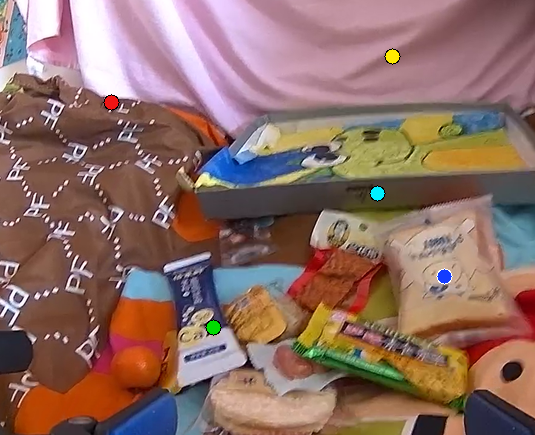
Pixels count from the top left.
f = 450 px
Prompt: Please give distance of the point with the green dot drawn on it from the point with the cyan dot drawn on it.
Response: about 7.5 inches

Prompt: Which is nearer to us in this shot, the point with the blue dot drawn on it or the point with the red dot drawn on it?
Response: the point with the blue dot drawn on it

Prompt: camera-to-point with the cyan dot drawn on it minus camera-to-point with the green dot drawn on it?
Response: about 3.7 inches

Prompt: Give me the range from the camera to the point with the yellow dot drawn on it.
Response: about 23.6 inches

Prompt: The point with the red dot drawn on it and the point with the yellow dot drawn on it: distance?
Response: about 15.6 inches

